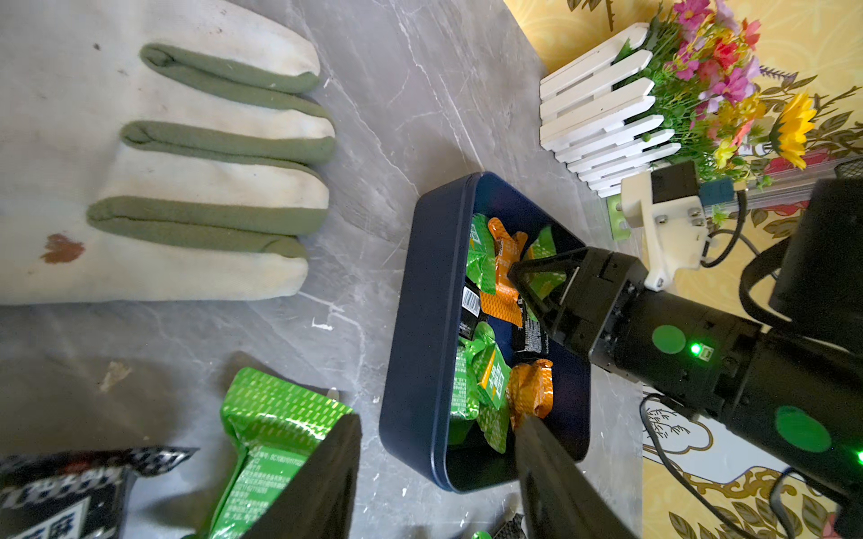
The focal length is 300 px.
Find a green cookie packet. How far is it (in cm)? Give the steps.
Pixel: (481, 248)
Opposite edges: (481, 214), (481, 290)
Span in pixels = 290 - 214 = 76 px
True span ≈ 6.0 cm
Distance = focal length * true span / span in pixels = 300 * 6.0 / 76 = 23.7 cm
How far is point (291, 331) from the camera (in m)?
0.17
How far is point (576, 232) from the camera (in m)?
0.43
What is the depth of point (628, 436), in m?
0.49
